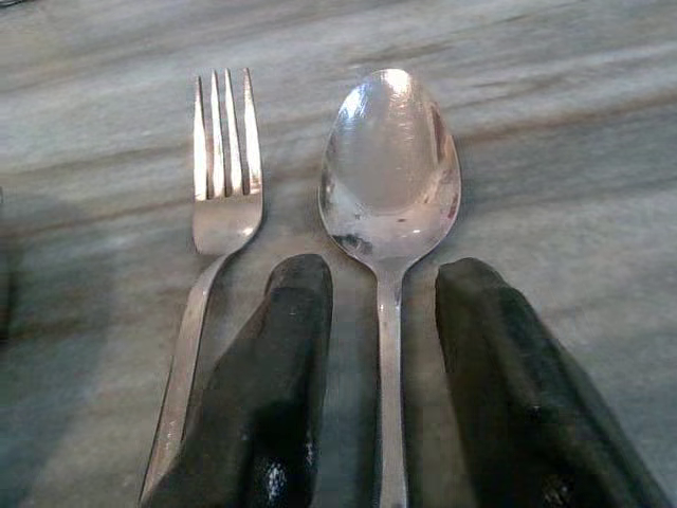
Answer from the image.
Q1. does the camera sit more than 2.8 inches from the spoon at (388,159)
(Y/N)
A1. Y

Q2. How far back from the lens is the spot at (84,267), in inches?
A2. 5.0

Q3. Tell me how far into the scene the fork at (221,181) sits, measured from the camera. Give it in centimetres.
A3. 14.0

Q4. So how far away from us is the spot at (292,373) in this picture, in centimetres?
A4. 6.7

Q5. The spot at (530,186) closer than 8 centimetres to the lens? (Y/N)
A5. N

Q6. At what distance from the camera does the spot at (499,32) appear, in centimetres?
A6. 18.0

